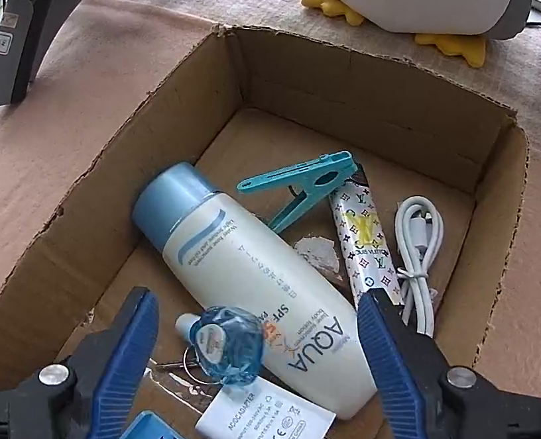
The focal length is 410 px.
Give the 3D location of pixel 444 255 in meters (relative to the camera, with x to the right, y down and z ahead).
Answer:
(0.087, 0.019, 0.192)

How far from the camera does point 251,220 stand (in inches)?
7.39

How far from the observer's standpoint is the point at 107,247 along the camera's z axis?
0.645 ft

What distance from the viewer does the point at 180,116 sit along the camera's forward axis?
0.674ft

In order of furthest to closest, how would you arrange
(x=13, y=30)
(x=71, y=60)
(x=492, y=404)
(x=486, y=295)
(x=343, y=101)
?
(x=71, y=60) → (x=13, y=30) → (x=343, y=101) → (x=486, y=295) → (x=492, y=404)

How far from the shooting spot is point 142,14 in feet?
1.052

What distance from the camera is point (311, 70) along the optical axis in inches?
8.02

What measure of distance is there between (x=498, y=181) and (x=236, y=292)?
13.0cm

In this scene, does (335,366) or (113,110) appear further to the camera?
(113,110)

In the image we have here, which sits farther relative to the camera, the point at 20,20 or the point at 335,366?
the point at 20,20

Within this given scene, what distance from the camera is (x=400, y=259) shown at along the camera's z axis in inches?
7.51

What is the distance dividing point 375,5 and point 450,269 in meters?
0.194

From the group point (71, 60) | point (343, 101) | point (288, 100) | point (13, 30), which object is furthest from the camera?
point (71, 60)

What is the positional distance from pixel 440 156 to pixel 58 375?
0.195 meters

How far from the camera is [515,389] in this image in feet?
0.534

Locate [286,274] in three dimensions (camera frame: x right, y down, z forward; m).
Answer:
(0.007, 0.023, 0.172)

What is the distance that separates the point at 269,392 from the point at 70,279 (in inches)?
4.22

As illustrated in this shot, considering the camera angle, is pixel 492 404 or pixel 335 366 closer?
pixel 492 404

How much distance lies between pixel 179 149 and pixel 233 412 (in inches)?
5.39

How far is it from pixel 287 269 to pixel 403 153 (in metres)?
0.094

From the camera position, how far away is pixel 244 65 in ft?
0.734

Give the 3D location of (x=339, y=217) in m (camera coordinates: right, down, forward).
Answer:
(0.032, -0.001, 0.188)

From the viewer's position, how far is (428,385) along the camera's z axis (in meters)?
0.075
